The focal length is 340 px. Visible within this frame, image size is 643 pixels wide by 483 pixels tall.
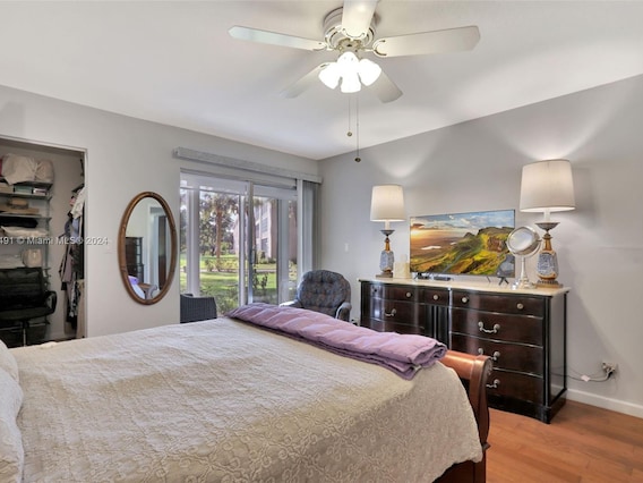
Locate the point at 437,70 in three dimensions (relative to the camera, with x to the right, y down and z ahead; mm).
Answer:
(828, -1214, 2447)

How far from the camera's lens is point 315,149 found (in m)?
4.47

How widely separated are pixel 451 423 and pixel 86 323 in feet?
10.2

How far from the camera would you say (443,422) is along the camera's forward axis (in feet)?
4.43

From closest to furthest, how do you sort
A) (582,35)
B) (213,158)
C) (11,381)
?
(11,381)
(582,35)
(213,158)

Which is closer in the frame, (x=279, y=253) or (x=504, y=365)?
(x=504, y=365)

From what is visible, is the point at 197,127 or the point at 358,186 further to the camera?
the point at 358,186

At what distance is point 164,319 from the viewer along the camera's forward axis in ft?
11.9

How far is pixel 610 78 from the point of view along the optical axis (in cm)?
258

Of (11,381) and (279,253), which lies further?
(279,253)

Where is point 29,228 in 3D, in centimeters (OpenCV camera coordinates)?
(-333, -15, 398)

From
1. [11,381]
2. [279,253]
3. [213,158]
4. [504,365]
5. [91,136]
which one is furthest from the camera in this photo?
[279,253]

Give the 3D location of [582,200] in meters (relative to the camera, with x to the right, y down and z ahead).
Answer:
(2.12, -0.34, 2.78)

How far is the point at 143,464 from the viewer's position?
79 cm

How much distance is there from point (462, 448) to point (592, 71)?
8.89ft

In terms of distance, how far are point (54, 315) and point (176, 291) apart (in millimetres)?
1814

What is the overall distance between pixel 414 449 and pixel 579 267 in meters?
2.43

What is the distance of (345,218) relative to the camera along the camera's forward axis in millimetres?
4661

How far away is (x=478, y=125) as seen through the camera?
336cm

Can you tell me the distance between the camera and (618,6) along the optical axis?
71.3 inches

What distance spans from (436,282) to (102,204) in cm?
318

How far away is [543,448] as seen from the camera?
2.13 metres

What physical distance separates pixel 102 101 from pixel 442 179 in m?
3.31
